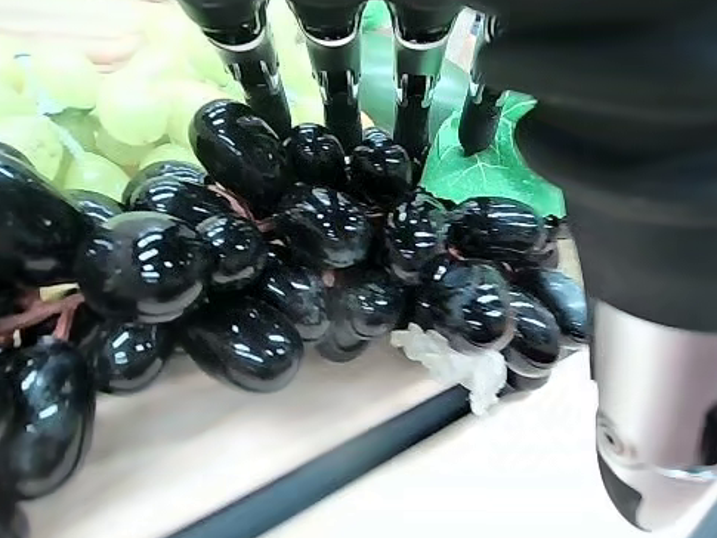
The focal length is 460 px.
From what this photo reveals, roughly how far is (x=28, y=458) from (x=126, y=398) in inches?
1.31

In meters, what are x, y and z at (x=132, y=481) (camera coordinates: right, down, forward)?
(-0.051, 0.048, 0.108)

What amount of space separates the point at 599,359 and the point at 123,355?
0.296 feet

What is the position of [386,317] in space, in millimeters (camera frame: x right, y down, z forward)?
(7, 13, 119)

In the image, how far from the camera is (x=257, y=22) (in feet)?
0.359

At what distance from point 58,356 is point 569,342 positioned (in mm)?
127

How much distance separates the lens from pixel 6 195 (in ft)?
0.296

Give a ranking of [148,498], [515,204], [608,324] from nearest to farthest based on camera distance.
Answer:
1. [608,324]
2. [148,498]
3. [515,204]

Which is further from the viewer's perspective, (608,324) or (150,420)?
(150,420)

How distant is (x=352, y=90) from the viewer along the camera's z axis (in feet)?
0.475

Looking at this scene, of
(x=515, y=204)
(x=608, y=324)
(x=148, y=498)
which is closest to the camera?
(x=608, y=324)

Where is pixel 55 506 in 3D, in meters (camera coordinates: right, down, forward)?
(-0.063, 0.050, 0.101)

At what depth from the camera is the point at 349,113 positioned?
0.489 ft

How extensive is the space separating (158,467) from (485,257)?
106mm

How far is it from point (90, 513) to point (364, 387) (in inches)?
2.76

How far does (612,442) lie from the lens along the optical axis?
0.252 feet

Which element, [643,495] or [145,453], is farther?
[145,453]

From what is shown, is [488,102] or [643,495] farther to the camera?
[488,102]

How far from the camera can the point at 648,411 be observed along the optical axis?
0.069 metres

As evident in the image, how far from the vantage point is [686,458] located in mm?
70

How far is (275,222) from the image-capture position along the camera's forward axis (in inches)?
4.61

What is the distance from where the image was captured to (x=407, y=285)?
0.125 meters

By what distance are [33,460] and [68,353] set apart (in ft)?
0.063
